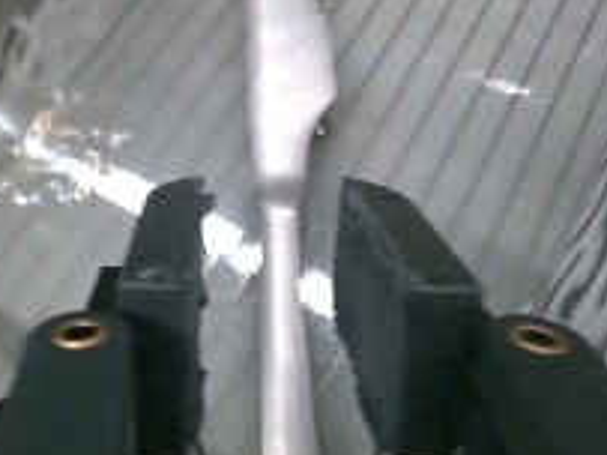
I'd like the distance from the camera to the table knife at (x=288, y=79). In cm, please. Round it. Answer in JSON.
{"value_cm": 19}
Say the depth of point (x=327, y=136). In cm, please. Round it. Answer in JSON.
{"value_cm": 19}
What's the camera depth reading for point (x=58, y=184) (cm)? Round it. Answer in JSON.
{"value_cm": 18}
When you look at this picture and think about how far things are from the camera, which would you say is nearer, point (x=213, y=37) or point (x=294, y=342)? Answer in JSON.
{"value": "point (x=294, y=342)"}
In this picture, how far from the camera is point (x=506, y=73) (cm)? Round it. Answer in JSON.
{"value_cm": 21}
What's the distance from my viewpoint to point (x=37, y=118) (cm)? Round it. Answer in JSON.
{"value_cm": 18}
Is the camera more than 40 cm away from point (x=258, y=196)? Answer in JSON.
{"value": false}
